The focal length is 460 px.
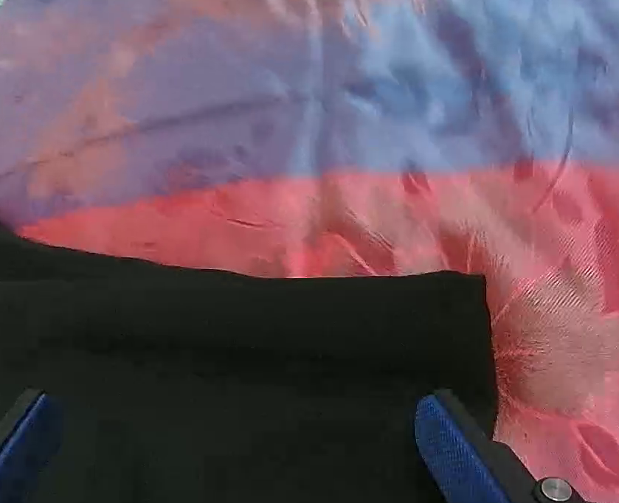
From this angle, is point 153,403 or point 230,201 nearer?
point 153,403

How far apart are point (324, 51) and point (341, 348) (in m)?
0.19

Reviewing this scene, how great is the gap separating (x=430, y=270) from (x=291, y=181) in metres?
0.09

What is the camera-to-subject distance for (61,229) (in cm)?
26.7

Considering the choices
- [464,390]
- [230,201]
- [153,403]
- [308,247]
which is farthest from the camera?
[230,201]

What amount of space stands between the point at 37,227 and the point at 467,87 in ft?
0.95

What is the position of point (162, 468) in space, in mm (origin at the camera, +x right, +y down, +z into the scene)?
(-54, 85, 155)

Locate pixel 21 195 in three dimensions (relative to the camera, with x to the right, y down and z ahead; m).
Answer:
(-0.226, -0.047, 0.306)

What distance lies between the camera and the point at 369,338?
0.521 ft

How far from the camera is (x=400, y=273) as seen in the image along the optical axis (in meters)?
0.18

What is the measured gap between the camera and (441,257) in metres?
0.17

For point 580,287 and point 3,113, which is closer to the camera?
point 580,287

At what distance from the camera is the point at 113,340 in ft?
0.62

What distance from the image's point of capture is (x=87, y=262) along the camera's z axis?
223 millimetres

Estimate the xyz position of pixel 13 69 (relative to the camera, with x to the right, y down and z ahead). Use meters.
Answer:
(-0.349, -0.229, 0.434)

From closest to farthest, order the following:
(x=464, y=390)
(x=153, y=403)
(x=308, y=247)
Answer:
(x=464, y=390)
(x=153, y=403)
(x=308, y=247)

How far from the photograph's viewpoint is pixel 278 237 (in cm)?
20.5

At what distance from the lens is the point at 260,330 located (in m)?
0.17

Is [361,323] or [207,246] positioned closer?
[361,323]

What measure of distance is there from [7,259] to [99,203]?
2.81 inches

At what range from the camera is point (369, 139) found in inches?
8.73

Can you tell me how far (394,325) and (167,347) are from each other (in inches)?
3.72

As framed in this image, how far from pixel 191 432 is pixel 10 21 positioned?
70.4 cm
